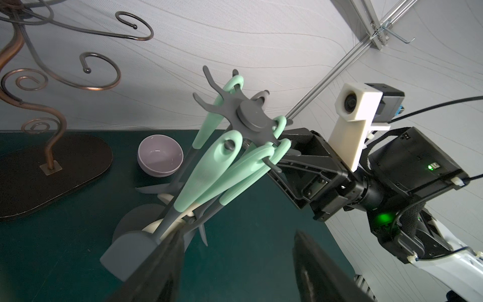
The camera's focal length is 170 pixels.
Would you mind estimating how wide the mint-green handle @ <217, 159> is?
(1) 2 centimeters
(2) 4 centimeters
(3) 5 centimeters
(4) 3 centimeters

(1) 2 centimeters

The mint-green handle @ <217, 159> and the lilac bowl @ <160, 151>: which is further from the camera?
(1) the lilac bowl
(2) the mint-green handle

(1) the lilac bowl

